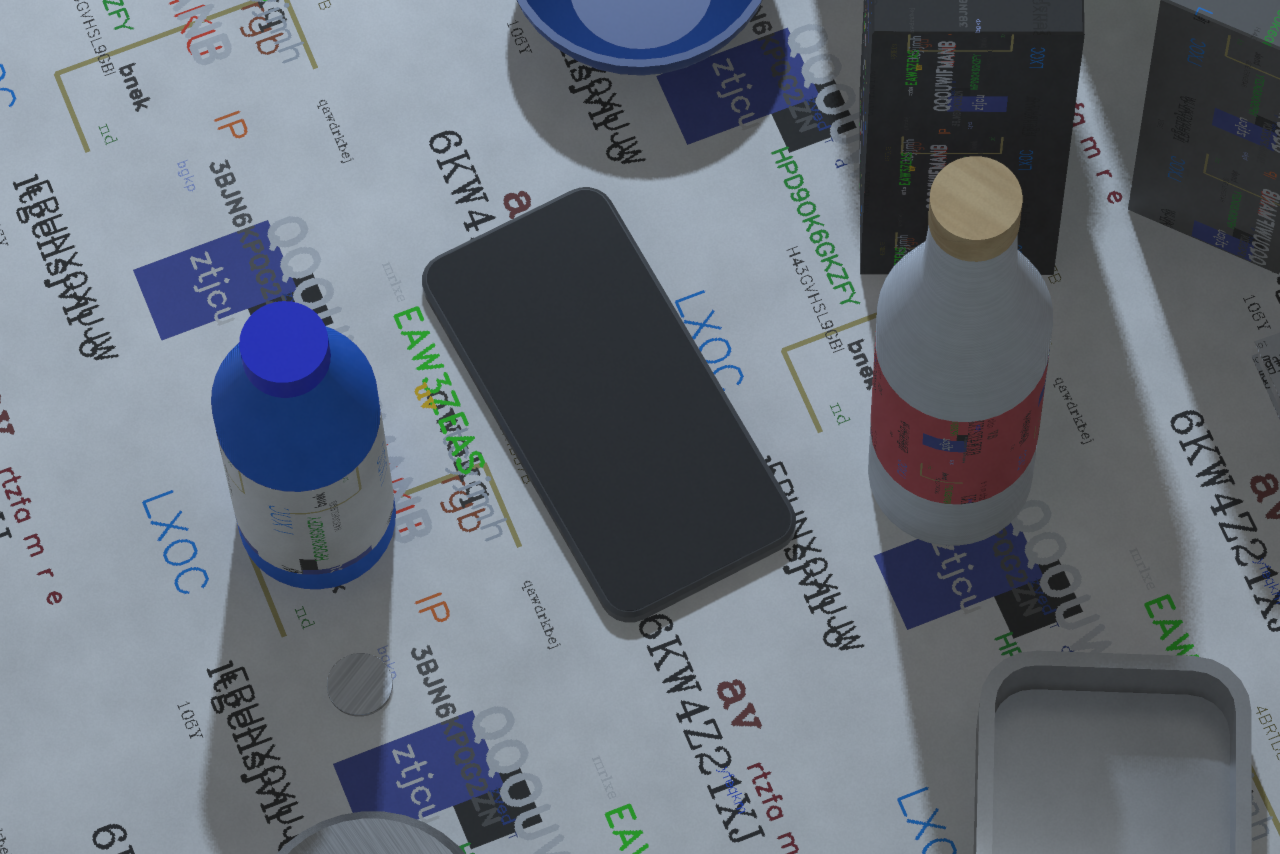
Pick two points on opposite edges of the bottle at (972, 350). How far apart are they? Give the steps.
True size ≈ 5.9 cm
Edge pixels: (875, 344), (1048, 356)
Size in pixels = √((1048 − 875)² + (356 − 344)²) = 173 px
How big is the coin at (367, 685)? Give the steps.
True size ≈ 2.3 cm
Edge pixels: (327, 685), (392, 685)
Size in pixels = 392 − 327 = 65 px
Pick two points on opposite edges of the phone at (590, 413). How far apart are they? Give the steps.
True size ≈ 7.8 cm
Edge pixels: (516, 456), (699, 351)
Size in pixels = √((699 − 516)² + (456 − 351)²) = 211 px
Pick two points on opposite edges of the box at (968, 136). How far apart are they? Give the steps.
True size ≈ 7.4 cm
Edge pixels: (859, 136), (1070, 137)
Size in pixels = √((1070 − 859)² + (137 − 136)²) = 211 px
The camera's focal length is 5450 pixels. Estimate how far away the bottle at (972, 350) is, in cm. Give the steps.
Distance from the camera = focal length × true size / size in pixels = 5450 × 5.9 / 173 = 185.9 cm
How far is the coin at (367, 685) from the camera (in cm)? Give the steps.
Distance from the camera = focal length × true size / size in pixels = 5450 × 2.3 / 65 = 192.8 cm
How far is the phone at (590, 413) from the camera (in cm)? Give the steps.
Distance from the camera = focal length × true size / size in pixels = 5450 × 7.8 / 211 = 201.5 cm
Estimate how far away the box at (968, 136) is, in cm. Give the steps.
Distance from the camera = focal length × true size / size in pixels = 5450 × 7.4 / 211 = 191.1 cm
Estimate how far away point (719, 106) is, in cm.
203.7
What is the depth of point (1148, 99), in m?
1.931
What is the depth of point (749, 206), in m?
2.021
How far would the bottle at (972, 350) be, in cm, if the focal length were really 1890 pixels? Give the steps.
Distance from the camera = focal length × true size / size in pixels = 1890 × 5.9 / 173 = 64.5 cm
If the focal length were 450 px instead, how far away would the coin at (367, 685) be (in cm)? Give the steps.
Distance from the camera = focal length × true size / size in pixels = 450 × 2.3 / 65 = 15.9 cm
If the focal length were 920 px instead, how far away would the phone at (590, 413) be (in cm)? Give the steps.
Distance from the camera = focal length × true size / size in pixels = 920 × 7.8 / 211 = 34.0 cm
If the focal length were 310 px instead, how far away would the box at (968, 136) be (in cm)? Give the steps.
Distance from the camera = focal length × true size / size in pixels = 310 × 7.4 / 211 = 10.9 cm
